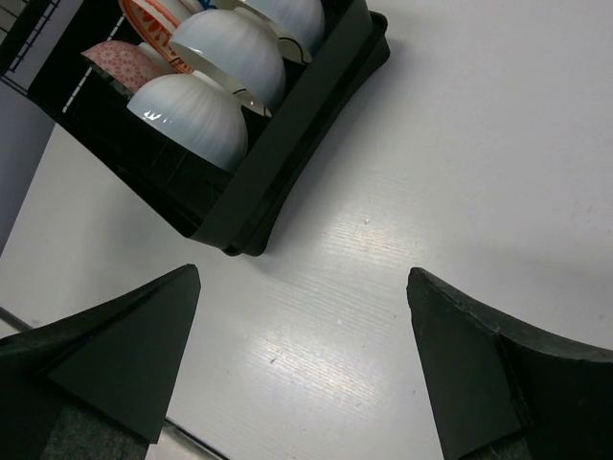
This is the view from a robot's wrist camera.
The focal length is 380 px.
Operator: Please tell me the depth of the ribbed black dish rack as seen from the camera.
Robot: From where the picture was taken, the ribbed black dish rack is about 34.7 centimetres away.
Operator: How big is the fluted white bowl @ (x=190, y=109) along its longest side?
Robot: Taking its longest dimension, the fluted white bowl @ (x=190, y=109) measures about 9.8 centimetres.
Operator: How much is the distance from the ribbed black dish rack @ (x=226, y=211) to the fluted white bowl @ (x=190, y=109)?
Robot: Straight-line distance, the ribbed black dish rack @ (x=226, y=211) to the fluted white bowl @ (x=190, y=109): 9.3 centimetres.
